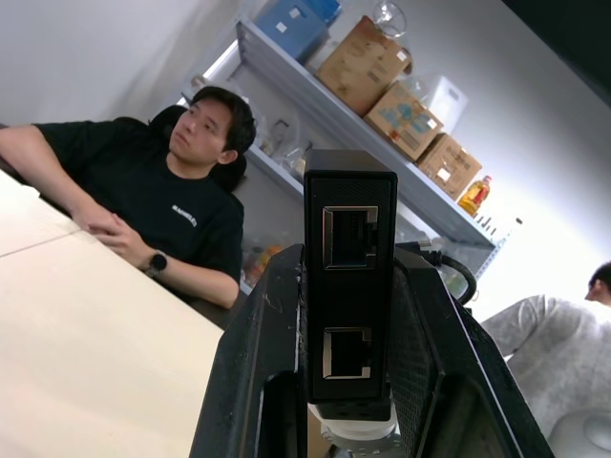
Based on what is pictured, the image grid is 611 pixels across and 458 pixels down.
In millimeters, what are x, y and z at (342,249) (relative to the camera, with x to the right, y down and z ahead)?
(8, 4, 85)

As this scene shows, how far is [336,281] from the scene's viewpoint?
0.09 metres

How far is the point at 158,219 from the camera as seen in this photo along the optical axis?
952mm

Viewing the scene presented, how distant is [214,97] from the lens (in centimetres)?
105.1

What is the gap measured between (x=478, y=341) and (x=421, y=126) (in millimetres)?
1648

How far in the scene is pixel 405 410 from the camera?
0.07 metres

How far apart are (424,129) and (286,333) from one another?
1663mm

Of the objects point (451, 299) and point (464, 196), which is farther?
point (464, 196)

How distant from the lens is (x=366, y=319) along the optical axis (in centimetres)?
8.8

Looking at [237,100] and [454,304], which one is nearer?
[454,304]

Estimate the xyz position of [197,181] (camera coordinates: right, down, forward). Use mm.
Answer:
(-303, -140, 1056)

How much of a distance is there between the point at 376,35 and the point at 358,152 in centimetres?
165.7

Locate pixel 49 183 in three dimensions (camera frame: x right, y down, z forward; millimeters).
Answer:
(-515, -97, 750)

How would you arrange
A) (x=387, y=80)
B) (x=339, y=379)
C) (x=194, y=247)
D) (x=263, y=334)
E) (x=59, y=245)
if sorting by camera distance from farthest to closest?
(x=387, y=80) > (x=194, y=247) > (x=59, y=245) > (x=339, y=379) > (x=263, y=334)

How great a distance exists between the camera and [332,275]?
0.281 ft

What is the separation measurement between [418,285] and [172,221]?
0.97m

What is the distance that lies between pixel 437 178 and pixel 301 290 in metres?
1.69

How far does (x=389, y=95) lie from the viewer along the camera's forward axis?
155.1 centimetres

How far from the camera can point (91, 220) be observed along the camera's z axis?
752 millimetres

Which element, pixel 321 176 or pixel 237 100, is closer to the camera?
pixel 321 176

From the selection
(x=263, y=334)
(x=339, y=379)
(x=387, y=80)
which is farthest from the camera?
(x=387, y=80)

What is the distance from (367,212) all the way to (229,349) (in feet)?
0.14

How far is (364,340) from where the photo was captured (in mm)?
90
